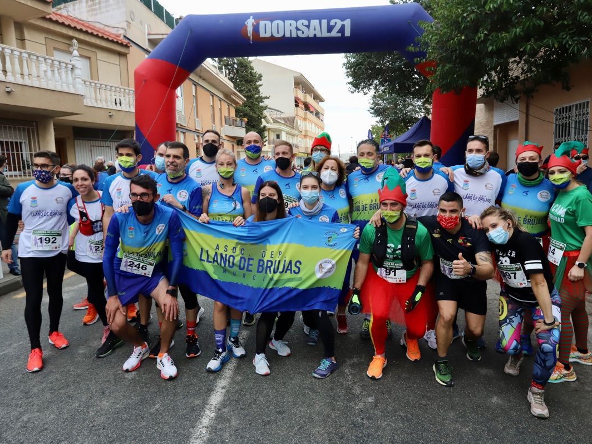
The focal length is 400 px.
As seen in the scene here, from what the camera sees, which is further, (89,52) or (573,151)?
(89,52)

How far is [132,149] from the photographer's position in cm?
443

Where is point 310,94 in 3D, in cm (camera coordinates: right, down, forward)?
(281, -2486, 7876)

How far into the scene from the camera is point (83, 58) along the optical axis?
15.6 m

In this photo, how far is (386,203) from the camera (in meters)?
3.54

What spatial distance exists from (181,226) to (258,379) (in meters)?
1.64

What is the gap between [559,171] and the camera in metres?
3.45

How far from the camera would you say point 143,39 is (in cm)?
1981

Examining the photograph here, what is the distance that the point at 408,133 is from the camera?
628 inches

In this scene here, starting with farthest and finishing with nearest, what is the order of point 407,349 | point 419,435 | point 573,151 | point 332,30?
point 332,30, point 573,151, point 407,349, point 419,435

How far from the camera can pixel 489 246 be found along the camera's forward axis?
10.8 ft

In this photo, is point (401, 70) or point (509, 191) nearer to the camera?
point (509, 191)

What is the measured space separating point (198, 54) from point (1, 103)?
584 cm

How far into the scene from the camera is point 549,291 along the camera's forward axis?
3.14 metres

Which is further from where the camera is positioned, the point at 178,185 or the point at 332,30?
the point at 332,30

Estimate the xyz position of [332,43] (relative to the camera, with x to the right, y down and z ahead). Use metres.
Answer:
(0.79, -3.85, 8.65)

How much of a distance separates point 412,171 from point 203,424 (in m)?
3.26

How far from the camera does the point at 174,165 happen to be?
4386 millimetres

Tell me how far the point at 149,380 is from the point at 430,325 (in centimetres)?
276

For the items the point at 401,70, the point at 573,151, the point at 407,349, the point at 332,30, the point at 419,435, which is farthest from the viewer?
the point at 401,70

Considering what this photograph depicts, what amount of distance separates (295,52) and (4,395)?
26.3 feet

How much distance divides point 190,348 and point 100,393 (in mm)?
874

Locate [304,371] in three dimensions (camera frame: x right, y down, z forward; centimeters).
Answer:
(8, 137, 369)
